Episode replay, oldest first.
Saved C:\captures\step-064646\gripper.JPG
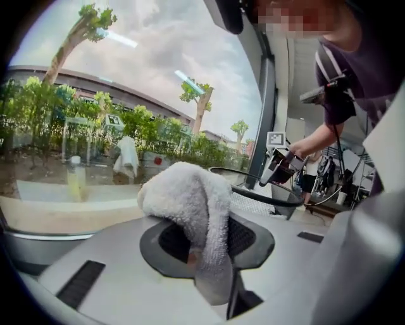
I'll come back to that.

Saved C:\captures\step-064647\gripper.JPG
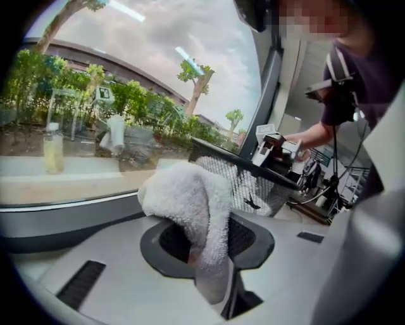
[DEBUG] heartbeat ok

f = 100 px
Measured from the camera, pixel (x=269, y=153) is twenty-five centimetres away.
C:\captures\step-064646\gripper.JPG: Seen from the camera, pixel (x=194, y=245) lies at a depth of seven centimetres.
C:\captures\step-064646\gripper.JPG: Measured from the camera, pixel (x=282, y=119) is one hundred fifty-four centimetres away.
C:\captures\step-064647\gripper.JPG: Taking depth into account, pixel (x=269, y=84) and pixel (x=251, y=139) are seventy-seven centimetres apart.
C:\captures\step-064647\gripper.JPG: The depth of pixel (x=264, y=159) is twenty-five centimetres.
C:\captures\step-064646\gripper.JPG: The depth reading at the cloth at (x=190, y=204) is seven centimetres.
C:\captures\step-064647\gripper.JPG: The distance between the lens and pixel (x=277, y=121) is one hundred fifty-five centimetres.
